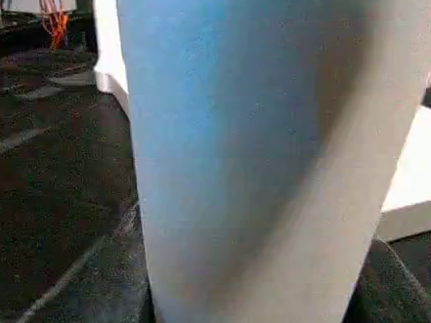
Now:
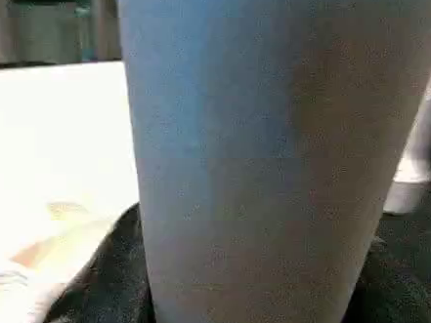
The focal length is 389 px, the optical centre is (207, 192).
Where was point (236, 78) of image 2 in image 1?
moved
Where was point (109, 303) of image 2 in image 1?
on the gripper
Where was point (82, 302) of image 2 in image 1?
on the gripper
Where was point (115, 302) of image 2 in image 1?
on the gripper
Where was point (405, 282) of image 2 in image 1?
on the gripper
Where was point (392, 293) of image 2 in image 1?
on the gripper
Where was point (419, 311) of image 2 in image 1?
on the gripper
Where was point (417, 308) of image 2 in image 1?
on the gripper
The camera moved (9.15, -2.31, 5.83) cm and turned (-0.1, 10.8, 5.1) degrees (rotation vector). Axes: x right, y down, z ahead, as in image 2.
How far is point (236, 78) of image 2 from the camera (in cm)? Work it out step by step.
Same point in image 1: it moved, so can't triangulate
Estimated depth: about 4.2 cm
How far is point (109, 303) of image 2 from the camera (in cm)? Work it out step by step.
Same point in image 1: it moves with the camera, so can't triangulate
Estimated depth: about 6.1 cm
